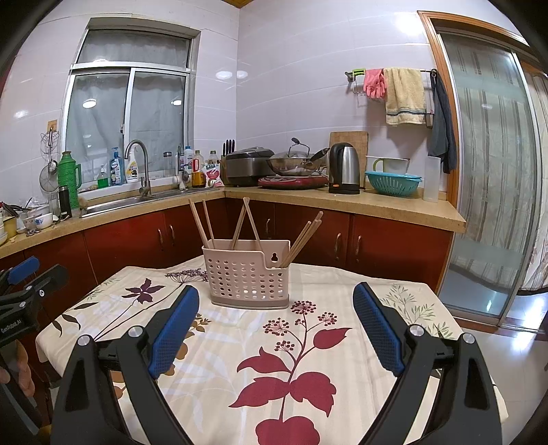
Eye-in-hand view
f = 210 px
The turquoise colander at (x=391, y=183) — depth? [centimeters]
The range from the camera to the turquoise colander at (x=391, y=183) is 83 centimeters.

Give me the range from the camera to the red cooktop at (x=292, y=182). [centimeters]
From the lens, the red cooktop at (x=292, y=182) is about 100 centimeters away.

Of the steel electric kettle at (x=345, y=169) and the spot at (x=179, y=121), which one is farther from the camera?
Of the pair the spot at (x=179, y=121) and the steel electric kettle at (x=345, y=169), the one farther out is the spot at (x=179, y=121).

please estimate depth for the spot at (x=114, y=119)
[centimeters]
The camera sees the spot at (x=114, y=119) at a depth of 107 centimeters.

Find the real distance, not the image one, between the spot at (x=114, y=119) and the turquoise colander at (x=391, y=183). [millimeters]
The straight-line distance between the spot at (x=114, y=119) and the turquoise colander at (x=391, y=183) is 1867 millimeters.

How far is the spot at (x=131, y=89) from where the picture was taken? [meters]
The range from the camera to the spot at (x=131, y=89) is 1.03 meters.

